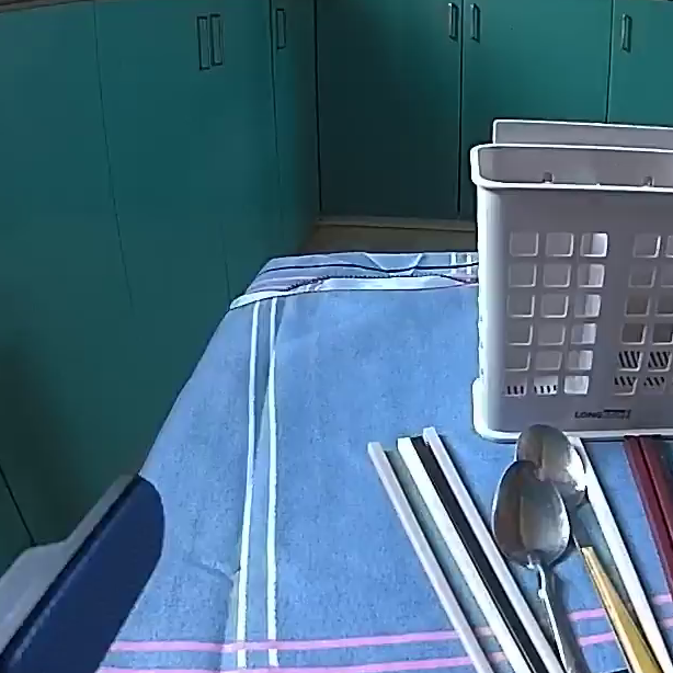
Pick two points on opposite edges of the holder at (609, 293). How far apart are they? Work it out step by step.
True size ~ 18.1 cm
Opposite edges: (612, 127), (615, 435)
Apparent size = sqrt((615 - 612)**2 + (435 - 127)**2) = 308 px
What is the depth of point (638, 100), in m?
1.847
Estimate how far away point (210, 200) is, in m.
1.256
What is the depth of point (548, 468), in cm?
34.2
